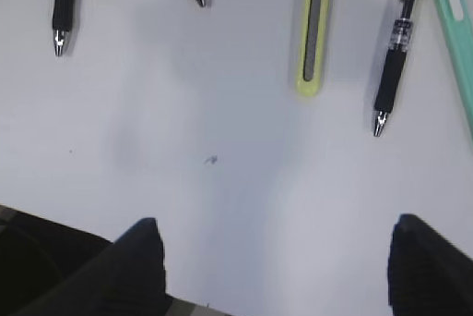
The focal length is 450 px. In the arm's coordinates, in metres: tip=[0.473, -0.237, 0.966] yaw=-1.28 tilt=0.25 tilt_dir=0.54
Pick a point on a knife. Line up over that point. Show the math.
Knife: pixel (314, 13)
Going straight down, the gripper lands at: (283, 123)
Offset right in the picture ≈ 0.019 m
Offset up in the picture ≈ 0.068 m
Picture right, in the arm's axes = (cos(yaw), sin(yaw)) = (cos(-1.28), sin(-1.28)) = (0.287, -0.958)
Picture up, in the arm's axes = (-sin(yaw), cos(yaw)) = (0.958, 0.287)
Move = offset right × picture right + offset up × picture up = 0.019 × (0.287, -0.958) + 0.068 × (0.958, 0.287) = (0.071, 0.001) m
Target = tip + move = (0.473, -0.237) + (0.071, 0.001) = (0.544, -0.236) m
Length of the move = √(0.071² + 0.001²) = 0.071 m
Lined up before the move (within 0.02 m)? 0.071 ≥ 0.02, so no
